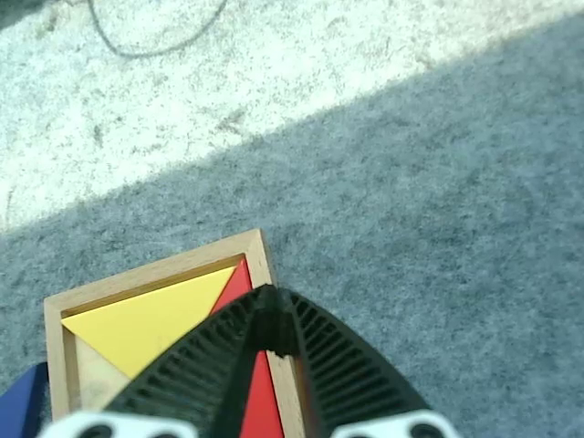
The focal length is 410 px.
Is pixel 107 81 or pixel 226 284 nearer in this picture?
pixel 226 284

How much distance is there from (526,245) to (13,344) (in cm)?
25.3

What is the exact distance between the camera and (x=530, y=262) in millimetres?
160

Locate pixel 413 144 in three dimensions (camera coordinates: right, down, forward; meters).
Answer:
(0.049, -0.033, 0.182)

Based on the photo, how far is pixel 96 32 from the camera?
249 millimetres

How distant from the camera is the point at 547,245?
160 millimetres

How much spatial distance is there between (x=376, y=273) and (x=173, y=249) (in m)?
0.100

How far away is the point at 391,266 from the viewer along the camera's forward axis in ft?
0.571

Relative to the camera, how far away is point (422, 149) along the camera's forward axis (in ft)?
0.592

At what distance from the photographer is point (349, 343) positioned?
10.2 centimetres

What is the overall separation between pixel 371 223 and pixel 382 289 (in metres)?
0.029

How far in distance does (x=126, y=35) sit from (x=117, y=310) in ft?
0.523

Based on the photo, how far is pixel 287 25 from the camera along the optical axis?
0.215 m

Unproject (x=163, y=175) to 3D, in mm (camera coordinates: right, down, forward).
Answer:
(-73, -23, 215)

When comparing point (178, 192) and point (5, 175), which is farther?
point (5, 175)

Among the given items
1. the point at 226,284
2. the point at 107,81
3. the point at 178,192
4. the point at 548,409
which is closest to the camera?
the point at 548,409

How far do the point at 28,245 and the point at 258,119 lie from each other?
146mm

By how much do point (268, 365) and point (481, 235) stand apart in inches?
4.01

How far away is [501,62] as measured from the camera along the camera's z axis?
0.592 feet

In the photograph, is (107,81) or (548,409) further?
(107,81)

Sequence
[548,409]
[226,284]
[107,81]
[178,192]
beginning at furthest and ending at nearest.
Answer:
[107,81] > [178,192] > [226,284] > [548,409]

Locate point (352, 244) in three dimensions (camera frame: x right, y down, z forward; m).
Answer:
(0.022, 0.011, 0.180)

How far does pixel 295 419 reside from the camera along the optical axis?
0.536ft
